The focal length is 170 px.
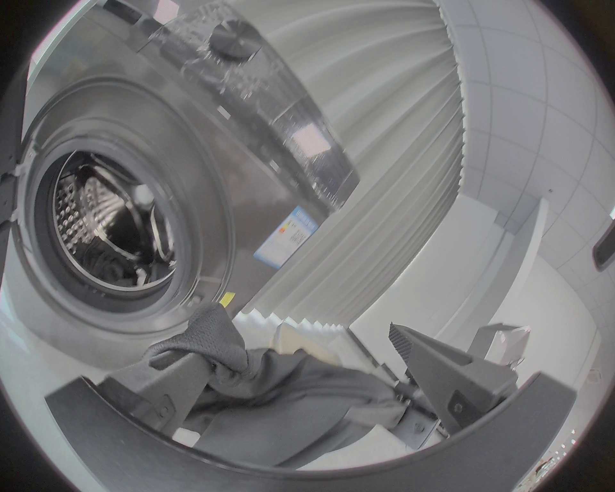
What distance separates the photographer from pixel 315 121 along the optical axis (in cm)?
20.4

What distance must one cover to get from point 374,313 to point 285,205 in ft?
7.840

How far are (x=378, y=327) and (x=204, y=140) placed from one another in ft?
8.380

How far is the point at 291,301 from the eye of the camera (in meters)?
1.153

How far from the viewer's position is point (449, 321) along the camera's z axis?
1.665 meters

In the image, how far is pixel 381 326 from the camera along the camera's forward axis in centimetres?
205.8

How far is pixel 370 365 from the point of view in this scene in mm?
1880

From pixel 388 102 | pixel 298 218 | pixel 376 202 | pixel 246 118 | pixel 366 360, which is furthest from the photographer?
pixel 366 360

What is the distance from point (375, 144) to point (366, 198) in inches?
12.45

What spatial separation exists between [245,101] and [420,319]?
2613mm

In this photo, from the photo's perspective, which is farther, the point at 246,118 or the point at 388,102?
the point at 388,102

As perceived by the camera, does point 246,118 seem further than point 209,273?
No

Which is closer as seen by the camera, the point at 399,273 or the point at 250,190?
the point at 250,190

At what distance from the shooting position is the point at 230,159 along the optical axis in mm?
179

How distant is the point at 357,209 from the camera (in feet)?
3.175

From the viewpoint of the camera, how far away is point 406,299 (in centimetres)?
203.1

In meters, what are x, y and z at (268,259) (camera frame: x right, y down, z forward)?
(-0.068, 0.025, 0.290)

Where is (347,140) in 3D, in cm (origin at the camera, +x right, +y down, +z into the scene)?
(19.0, -49.8, 69.6)

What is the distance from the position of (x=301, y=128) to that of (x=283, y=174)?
68 mm

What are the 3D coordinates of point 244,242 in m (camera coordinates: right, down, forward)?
(-0.098, -0.005, 0.250)

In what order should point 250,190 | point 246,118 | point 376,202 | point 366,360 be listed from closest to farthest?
point 246,118 → point 250,190 → point 376,202 → point 366,360

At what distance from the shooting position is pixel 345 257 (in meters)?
1.175

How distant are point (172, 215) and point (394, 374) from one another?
2733 mm
